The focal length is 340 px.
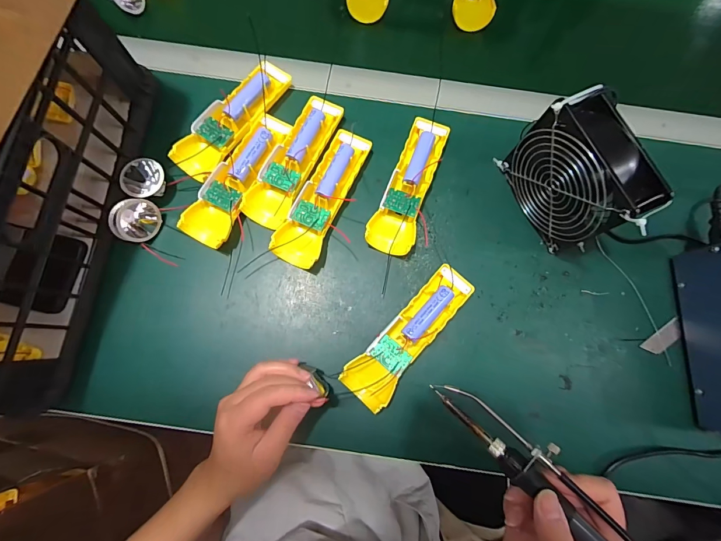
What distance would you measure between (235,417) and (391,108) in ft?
1.30

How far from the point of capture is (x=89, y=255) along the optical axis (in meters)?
0.37

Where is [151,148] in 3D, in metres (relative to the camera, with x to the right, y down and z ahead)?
(-0.242, -0.141, 0.400)

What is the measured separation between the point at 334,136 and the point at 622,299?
368mm

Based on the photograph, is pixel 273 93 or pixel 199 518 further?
pixel 273 93

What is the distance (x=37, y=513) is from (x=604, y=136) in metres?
0.73

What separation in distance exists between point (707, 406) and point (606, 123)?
290mm

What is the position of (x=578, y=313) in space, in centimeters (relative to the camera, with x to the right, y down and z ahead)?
(23.9, 4.8, 37.8)

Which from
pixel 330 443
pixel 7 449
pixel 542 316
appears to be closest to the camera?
pixel 330 443

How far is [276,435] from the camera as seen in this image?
28.3 centimetres

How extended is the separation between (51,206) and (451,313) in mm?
388

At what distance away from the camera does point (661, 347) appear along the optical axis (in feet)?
1.20

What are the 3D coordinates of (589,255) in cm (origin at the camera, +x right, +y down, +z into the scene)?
(25.7, -1.7, 38.7)

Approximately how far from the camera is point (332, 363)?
359 mm

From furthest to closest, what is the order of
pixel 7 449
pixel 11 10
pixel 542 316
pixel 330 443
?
pixel 7 449 > pixel 542 316 > pixel 330 443 > pixel 11 10

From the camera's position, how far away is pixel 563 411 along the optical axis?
1.152ft

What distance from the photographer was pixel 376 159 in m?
0.41

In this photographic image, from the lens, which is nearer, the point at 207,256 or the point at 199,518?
the point at 199,518

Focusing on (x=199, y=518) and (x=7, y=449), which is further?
(x=7, y=449)

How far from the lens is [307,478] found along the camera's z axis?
16.44 inches

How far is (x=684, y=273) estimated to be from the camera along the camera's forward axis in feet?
1.21

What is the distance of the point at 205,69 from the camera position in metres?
0.43

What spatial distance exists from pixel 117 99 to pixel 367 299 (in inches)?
14.55
